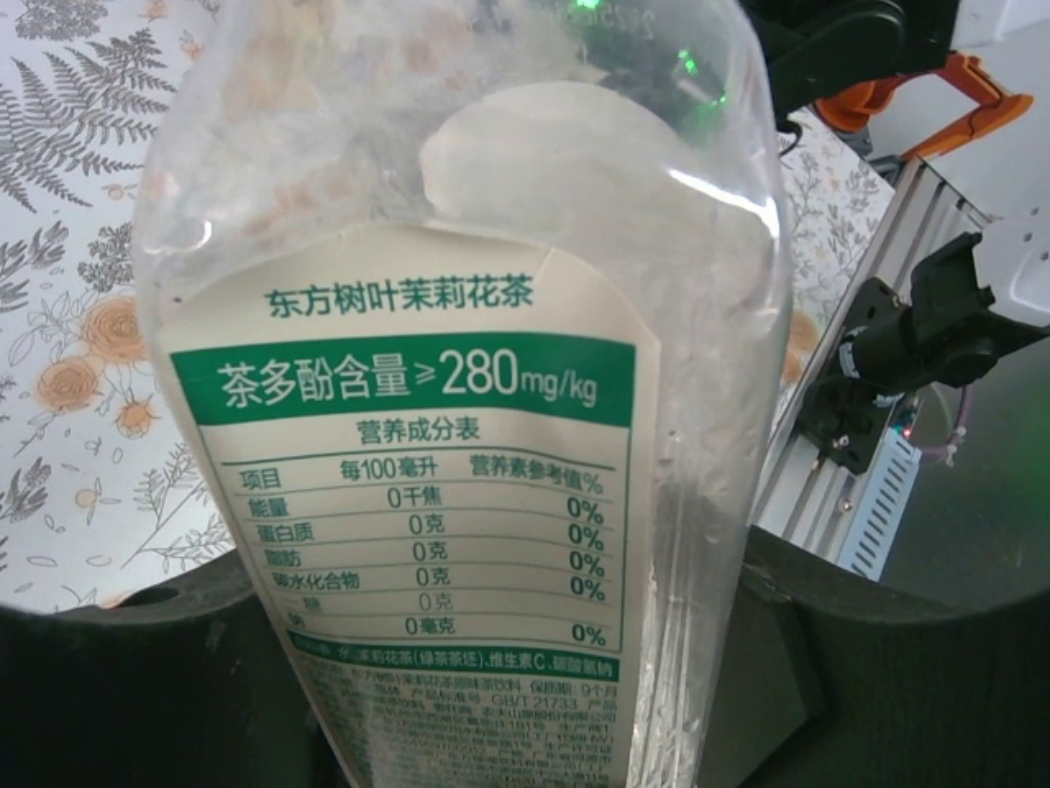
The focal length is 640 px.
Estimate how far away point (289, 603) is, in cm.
7.1
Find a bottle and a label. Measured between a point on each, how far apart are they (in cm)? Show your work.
Bottle: pixel (461, 245), depth ≈ 5.5 cm
Label: pixel (420, 411), depth ≈ 6.0 cm
Gap across the image ≈ 1.5 cm
Depth gap = 6.0 - 5.5 = 0.5 cm
Total distance = √(gap across the image² + depth gap²) = √(1.5² + 0.5²) = 1.6 cm
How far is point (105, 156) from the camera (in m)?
0.398
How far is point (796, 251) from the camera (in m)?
0.588
